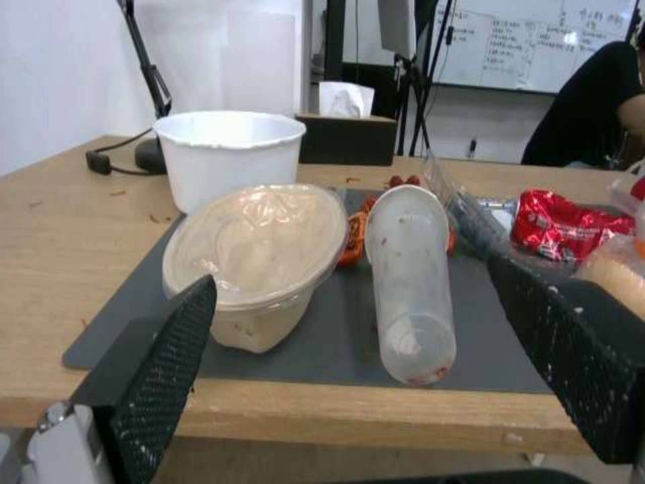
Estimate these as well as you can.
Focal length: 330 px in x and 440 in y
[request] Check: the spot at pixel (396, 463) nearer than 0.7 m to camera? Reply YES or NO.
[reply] NO
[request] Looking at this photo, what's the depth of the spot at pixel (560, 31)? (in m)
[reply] roughly 2.325 m
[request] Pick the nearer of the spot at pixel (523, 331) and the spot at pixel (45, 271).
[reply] the spot at pixel (523, 331)
